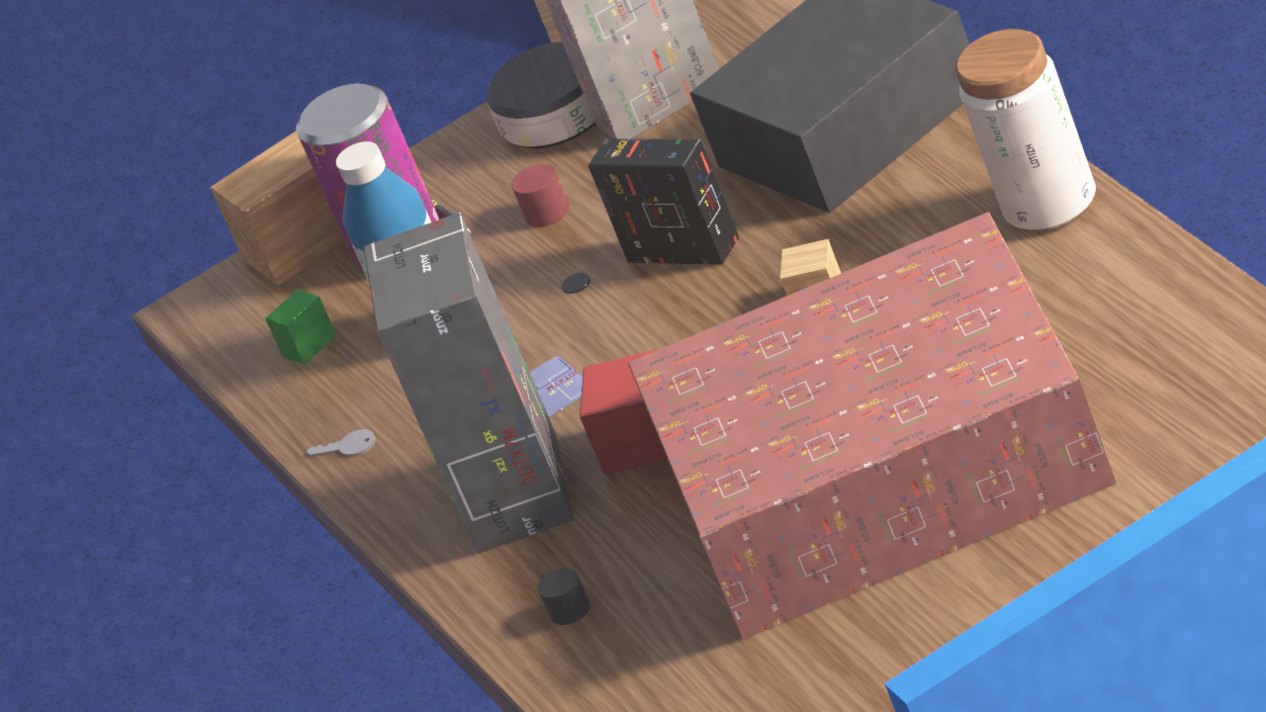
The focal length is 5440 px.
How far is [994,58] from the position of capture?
3.507 m

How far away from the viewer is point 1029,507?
3329 millimetres

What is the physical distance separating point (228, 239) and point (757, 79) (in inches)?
74.03

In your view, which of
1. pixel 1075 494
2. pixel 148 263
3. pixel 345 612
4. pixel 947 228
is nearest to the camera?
pixel 1075 494

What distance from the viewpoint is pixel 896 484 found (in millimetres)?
3297

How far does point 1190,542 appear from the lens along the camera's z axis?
248.6cm

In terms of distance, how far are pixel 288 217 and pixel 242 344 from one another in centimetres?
9.7

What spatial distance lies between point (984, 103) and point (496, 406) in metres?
0.376

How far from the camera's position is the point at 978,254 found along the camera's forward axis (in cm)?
341.4

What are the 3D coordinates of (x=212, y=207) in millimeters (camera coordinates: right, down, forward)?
(-430, -152, 5558)

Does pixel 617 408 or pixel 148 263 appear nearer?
pixel 617 408

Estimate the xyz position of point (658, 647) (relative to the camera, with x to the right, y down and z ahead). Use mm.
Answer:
(16, 180, 3356)

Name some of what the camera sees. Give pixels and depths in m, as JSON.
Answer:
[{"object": "box", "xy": [871, 423], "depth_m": 3.315}]

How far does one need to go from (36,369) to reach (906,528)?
7.381 feet

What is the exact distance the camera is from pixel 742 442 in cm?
334.2

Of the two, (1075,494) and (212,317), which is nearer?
(1075,494)

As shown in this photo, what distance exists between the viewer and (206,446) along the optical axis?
5231 mm

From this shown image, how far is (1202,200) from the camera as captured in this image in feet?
16.471
